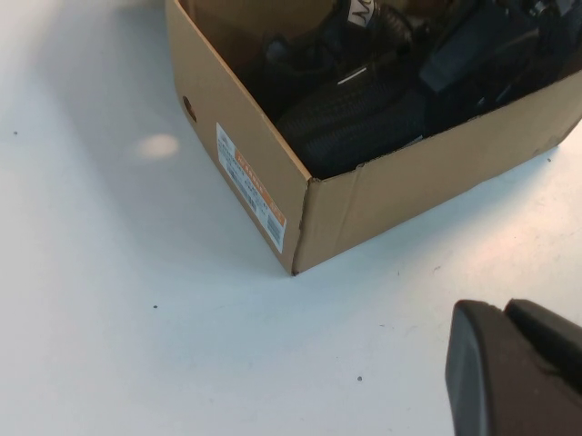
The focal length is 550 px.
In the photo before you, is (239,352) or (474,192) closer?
(239,352)

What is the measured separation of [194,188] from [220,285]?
3.89 inches

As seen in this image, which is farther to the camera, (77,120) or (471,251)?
(77,120)

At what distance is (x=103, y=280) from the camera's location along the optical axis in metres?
0.43

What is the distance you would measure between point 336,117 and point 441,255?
6.21 inches

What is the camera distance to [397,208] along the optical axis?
0.44m

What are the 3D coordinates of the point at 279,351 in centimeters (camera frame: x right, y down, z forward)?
(-0.6, 9.0, 40.9)

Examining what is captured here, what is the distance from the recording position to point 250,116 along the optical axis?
375 millimetres

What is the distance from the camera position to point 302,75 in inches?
17.74

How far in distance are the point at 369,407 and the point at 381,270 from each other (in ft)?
0.37

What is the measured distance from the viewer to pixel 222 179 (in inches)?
19.35

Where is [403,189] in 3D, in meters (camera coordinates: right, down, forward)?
(0.087, -0.031, 0.416)

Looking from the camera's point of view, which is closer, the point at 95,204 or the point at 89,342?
the point at 89,342

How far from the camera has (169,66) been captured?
1.852 feet

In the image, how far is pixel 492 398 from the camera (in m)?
0.07

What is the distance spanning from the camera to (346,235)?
431 mm

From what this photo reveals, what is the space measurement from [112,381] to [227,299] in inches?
3.95

